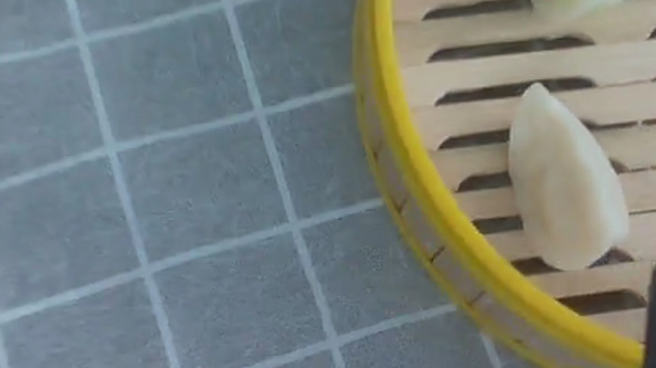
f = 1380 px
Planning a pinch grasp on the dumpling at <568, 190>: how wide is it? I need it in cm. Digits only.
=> 3.0
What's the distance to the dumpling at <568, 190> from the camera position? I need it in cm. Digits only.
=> 41.5
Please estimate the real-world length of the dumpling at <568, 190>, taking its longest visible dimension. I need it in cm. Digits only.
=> 5.5
